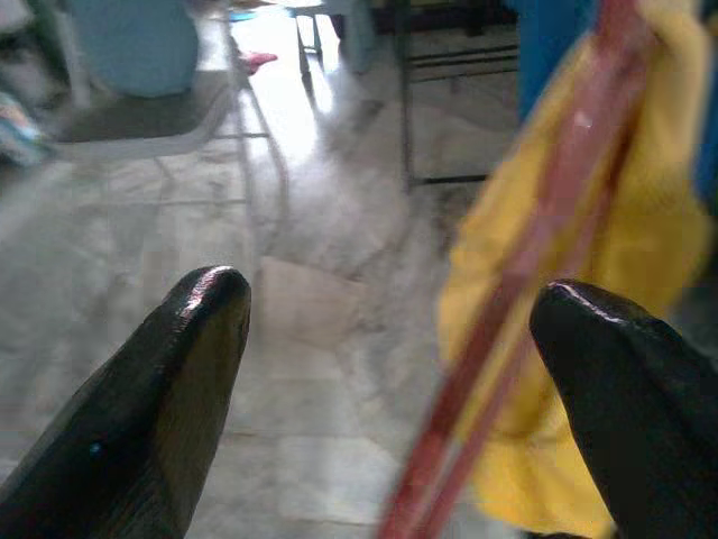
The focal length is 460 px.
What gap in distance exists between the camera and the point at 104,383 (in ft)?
0.204

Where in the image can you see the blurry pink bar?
(485, 325)

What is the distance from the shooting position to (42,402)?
994 millimetres

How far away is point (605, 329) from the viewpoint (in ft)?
0.253

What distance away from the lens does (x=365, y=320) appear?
1.062m

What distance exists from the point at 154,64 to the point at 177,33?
0.089 metres

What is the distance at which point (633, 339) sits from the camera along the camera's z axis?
72 mm

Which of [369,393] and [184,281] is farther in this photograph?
[369,393]

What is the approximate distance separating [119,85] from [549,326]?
123.7 cm

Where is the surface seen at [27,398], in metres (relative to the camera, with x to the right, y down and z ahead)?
(-0.747, 0.286, 1.004)

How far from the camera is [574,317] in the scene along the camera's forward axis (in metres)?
0.086

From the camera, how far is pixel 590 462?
0.082m

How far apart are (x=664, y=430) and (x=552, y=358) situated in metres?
0.031

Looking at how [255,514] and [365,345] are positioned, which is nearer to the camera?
[255,514]

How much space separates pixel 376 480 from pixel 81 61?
1143 millimetres

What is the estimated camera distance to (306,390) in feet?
3.152

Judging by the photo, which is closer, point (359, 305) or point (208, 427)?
point (208, 427)

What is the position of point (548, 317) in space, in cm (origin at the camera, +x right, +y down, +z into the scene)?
(3.8, 1.0, 9.6)
